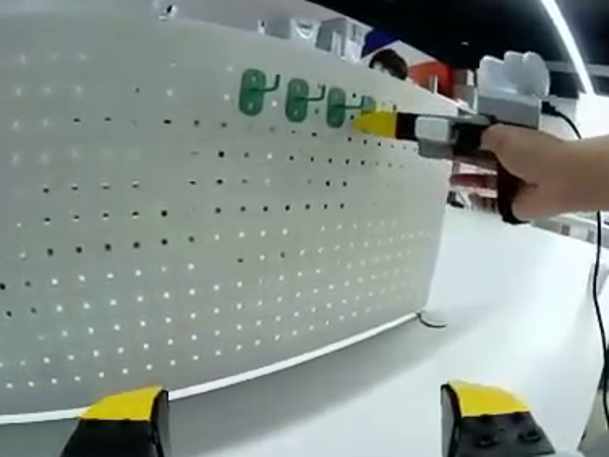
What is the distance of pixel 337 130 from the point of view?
1.211ft

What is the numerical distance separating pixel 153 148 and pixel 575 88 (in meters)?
6.034

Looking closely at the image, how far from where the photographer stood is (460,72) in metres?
4.288

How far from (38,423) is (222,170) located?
33.1 cm

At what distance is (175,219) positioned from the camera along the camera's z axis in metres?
0.287

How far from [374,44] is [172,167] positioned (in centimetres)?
393.0

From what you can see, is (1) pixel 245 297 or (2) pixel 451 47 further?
(2) pixel 451 47

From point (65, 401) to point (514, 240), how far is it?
152.2 cm

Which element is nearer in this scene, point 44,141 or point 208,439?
point 44,141

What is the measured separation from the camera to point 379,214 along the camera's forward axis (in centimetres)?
44.7

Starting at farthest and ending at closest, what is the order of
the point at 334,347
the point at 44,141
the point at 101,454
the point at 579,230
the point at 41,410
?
1. the point at 579,230
2. the point at 334,347
3. the point at 41,410
4. the point at 44,141
5. the point at 101,454

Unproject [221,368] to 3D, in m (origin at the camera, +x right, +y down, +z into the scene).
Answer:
(-0.094, 0.158, 0.356)

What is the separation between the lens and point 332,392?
0.373m

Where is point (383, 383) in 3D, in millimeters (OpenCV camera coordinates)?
(99, 195, 394)

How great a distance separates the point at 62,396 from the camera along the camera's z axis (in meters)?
0.247

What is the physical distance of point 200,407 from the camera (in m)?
0.323

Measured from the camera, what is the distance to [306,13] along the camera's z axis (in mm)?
2961

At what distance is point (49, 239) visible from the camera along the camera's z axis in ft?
0.727

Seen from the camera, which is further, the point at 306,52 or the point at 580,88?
the point at 580,88

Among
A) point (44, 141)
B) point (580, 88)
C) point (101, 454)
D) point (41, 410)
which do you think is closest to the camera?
point (101, 454)

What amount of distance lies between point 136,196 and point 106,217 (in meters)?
0.032

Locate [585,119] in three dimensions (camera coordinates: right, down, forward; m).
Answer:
(4.379, -1.710, 3.797)

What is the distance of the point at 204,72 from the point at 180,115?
0.044 m
